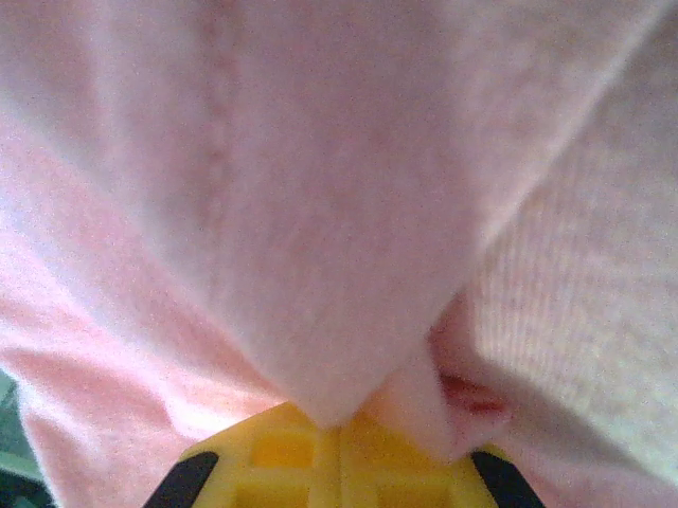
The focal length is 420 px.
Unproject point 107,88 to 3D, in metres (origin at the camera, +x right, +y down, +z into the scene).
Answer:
(-0.037, -0.025, 0.064)

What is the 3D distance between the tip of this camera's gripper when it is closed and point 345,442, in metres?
0.027

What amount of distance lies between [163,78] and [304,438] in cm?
6.2

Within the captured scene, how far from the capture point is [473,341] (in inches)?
2.76

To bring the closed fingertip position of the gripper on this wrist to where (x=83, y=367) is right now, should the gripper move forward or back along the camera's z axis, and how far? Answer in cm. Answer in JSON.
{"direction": "forward", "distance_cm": 1.8}

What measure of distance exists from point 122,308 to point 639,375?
9.6 centimetres

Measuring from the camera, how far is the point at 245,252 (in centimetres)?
6.7

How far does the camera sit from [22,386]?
11.3cm

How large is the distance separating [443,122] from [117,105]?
0.050m

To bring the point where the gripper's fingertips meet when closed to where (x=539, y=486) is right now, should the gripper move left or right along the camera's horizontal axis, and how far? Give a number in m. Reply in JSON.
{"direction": "right", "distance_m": 0.042}

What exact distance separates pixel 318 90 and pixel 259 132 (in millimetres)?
11

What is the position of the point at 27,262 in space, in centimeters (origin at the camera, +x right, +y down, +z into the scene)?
(-7.3, 0.3, 9.5)

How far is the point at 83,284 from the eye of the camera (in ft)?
0.284

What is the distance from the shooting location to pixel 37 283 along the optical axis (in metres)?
0.098

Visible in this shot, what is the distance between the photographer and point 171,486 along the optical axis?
56 mm

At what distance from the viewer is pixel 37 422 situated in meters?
0.118

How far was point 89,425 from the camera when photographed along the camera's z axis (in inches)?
4.62

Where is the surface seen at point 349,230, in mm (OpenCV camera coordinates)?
(1, -3, 64)

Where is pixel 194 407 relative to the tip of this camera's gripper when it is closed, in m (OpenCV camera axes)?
(-0.037, 0.003, 0.008)

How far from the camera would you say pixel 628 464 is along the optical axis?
0.077m

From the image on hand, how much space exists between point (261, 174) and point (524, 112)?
0.123ft
